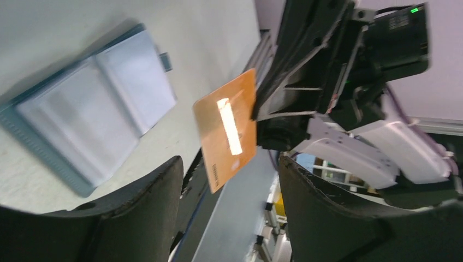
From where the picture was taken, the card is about 0.148 m away.
